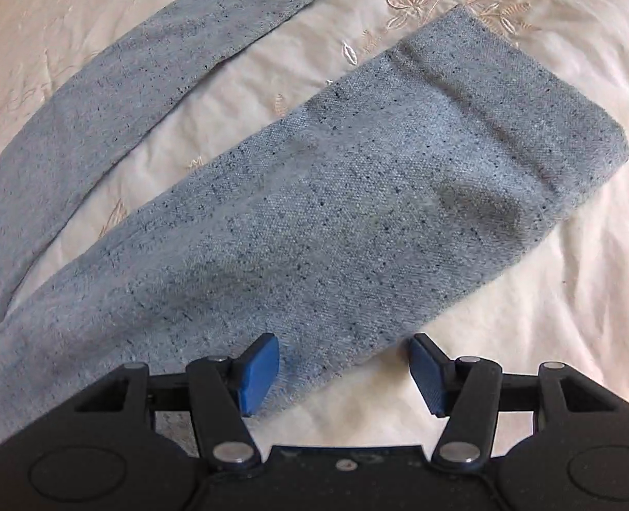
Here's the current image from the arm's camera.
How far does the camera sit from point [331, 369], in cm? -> approx. 15.3 centimetres
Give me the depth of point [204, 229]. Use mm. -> approx. 185 millimetres
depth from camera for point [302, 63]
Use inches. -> approx. 8.2 inches
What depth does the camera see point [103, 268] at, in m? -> approx. 0.202 metres
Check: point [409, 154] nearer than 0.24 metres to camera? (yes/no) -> yes
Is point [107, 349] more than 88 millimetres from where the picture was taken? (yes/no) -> yes
